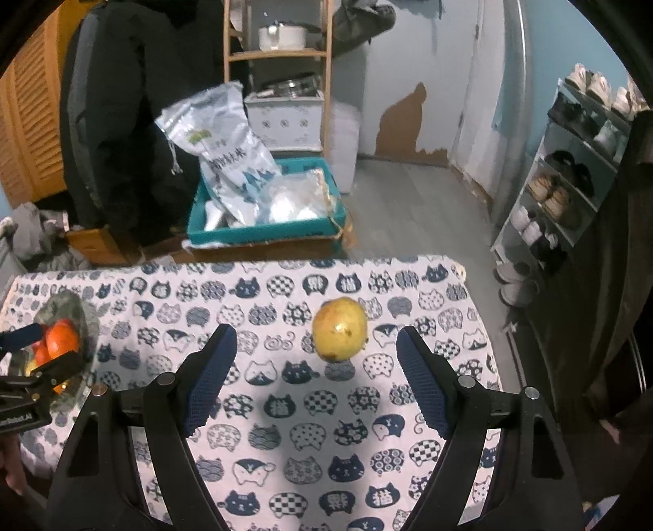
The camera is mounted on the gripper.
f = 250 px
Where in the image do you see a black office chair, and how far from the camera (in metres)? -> I can't find the black office chair in this picture.
